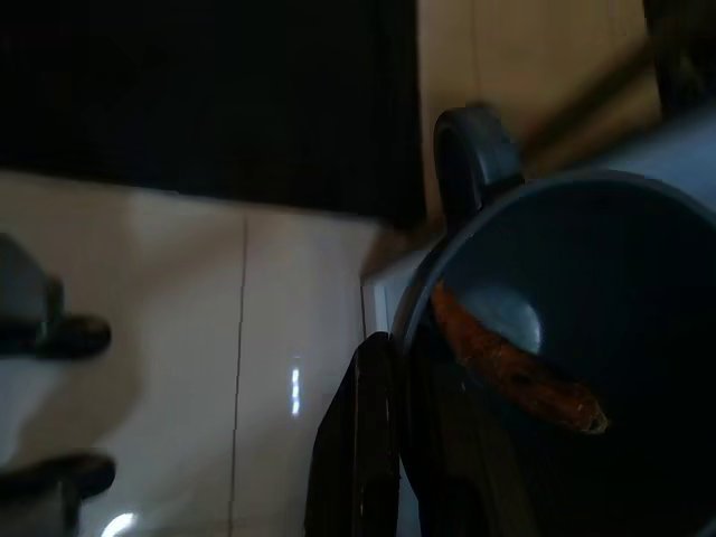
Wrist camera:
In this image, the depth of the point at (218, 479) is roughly 71.9 cm.
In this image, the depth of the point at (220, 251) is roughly 81.9 cm.
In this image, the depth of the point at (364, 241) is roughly 90.0 cm.
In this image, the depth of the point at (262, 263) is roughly 83.3 cm.
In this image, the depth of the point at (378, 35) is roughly 101.9 cm.
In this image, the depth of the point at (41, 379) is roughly 67.0 cm.
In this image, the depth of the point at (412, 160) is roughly 97.0 cm.
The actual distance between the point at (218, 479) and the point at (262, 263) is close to 36.6 cm.
